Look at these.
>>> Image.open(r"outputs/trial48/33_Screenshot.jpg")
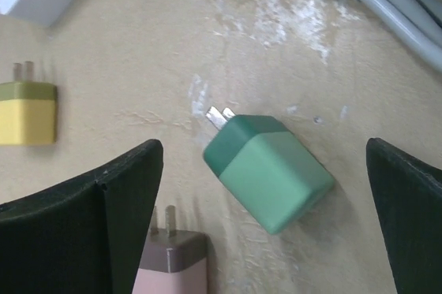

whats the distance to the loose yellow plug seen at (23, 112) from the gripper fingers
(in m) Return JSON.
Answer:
{"answer_m": 0.185}
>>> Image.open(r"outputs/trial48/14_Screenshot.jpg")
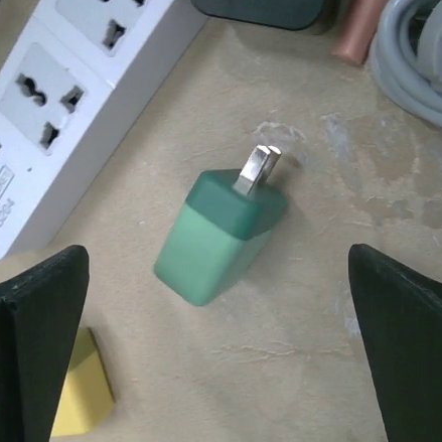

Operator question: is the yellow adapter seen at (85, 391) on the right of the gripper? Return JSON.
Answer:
{"answer": false}
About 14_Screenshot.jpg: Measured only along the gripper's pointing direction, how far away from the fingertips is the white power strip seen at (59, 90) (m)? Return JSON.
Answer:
{"answer_m": 0.065}
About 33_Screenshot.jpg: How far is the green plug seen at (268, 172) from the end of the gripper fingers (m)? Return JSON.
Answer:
{"answer_m": 0.022}
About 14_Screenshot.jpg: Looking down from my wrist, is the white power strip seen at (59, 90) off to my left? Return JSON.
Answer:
{"answer": true}
